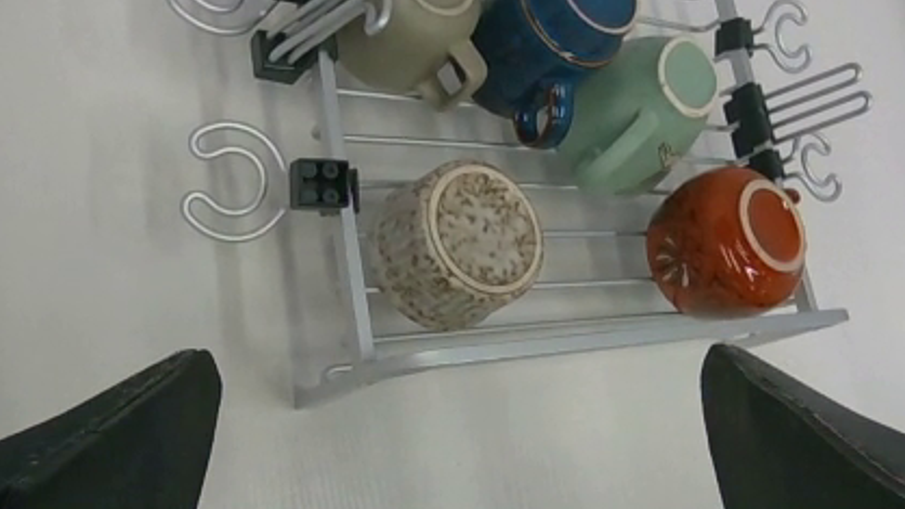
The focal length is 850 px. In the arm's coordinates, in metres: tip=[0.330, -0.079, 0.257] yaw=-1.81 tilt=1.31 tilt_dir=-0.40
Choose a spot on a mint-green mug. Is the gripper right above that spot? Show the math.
Mint-green mug: at (644, 109)
Going straight down, the gripper lands at: (151, 503)
Error right in the image ≈ 0.192 m
Error up in the image ≈ 0.193 m
Image right, in the arm's axes = (cos(yaw), sin(yaw)) = (cos(-1.81), sin(-1.81)) = (-0.237, -0.972)
Image up, in the arm's axes = (-sin(yaw), cos(yaw)) = (0.972, -0.237)
Move = error right · image right + error up · image up = 0.192 · (-0.237, -0.972) + 0.193 · (0.972, -0.237) = (0.142, -0.232) m
Goal = tip + move = (0.330, -0.079) + (0.142, -0.232) = (0.472, -0.311) m
Length of the move = √(0.142² + (-0.232)²) = 0.272 m
Lined up (within 0.02 m)? 0.272 ≥ 0.02, so no
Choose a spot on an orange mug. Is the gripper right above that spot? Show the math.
Orange mug: at (726, 239)
Going straight down, the gripper lands at: (151, 503)
Error right in the image ≈ 0.241 m
Error up in the image ≈ 0.134 m
Image right, in the arm's axes = (cos(yaw), sin(yaw)) = (cos(-1.81), sin(-1.81)) = (-0.237, -0.972)
Image up, in the arm's axes = (-sin(yaw), cos(yaw)) = (0.972, -0.237)
Move = error right · image right + error up · image up = 0.241 · (-0.237, -0.972) + 0.134 · (0.972, -0.237) = (0.073, -0.266) m
Goal = tip + move = (0.330, -0.079) + (0.073, -0.266) = (0.403, -0.345) m
Length of the move = √(0.073² + (-0.266)²) = 0.276 m
Lined up (within 0.02 m)? 0.276 ≥ 0.02, so no
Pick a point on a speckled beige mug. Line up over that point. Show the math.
Speckled beige mug: at (455, 237)
Going straight down, the gripper lands at: (151, 503)
Error right in the image ≈ 0.091 m
Error up in the image ≈ 0.105 m
Image right, in the arm's axes = (cos(yaw), sin(yaw)) = (cos(-1.81), sin(-1.81)) = (-0.237, -0.972)
Image up, in the arm's axes = (-sin(yaw), cos(yaw)) = (0.972, -0.237)
Move = error right · image right + error up · image up = 0.091 · (-0.237, -0.972) + 0.105 · (0.972, -0.237) = (0.080, -0.113) m
Goal = tip + move = (0.330, -0.079) + (0.080, -0.113) = (0.410, -0.192) m
Length of the move = √(0.080² + (-0.113)²) = 0.138 m
Lined up already (within 0.02 m)? 0.138 ≥ 0.02, so no
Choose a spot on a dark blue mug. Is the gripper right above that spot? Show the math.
Dark blue mug: at (557, 20)
Going straight down, the gripper lands at: (151, 503)
Error right in the image ≈ 0.122 m
Error up in the image ≈ 0.205 m
Image right, in the arm's axes = (cos(yaw), sin(yaw)) = (cos(-1.81), sin(-1.81)) = (-0.237, -0.972)
Image up, in the arm's axes = (-sin(yaw), cos(yaw)) = (0.972, -0.237)
Move = error right · image right + error up · image up = 0.122 · (-0.237, -0.972) + 0.205 · (0.972, -0.237) = (0.170, -0.167) m
Goal = tip + move = (0.330, -0.079) + (0.170, -0.167) = (0.500, -0.246) m
Length of the move = √(0.170² + (-0.167)²) = 0.238 m
Lined up (within 0.02 m)? 0.238 ≥ 0.02, so no
